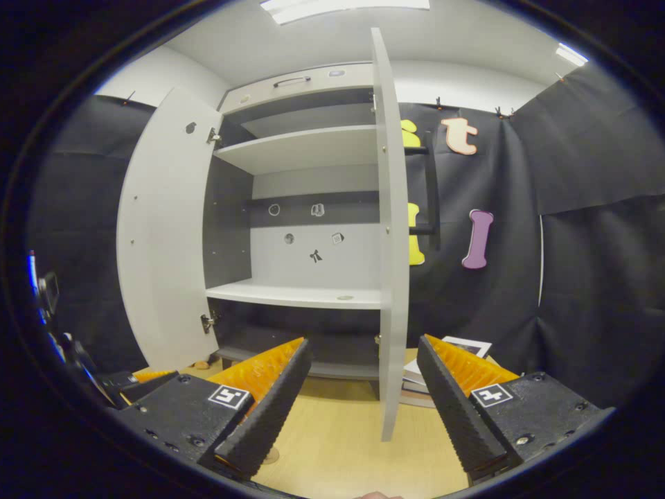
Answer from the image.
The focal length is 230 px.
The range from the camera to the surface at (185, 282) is 44 cm.
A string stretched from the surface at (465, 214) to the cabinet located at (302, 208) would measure 68 cm.
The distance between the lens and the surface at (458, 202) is 84 cm.
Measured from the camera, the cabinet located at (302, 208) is 74 cm away.
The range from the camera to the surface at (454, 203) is 84 cm.
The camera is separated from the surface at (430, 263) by 85 cm.
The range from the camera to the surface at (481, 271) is 81 cm.
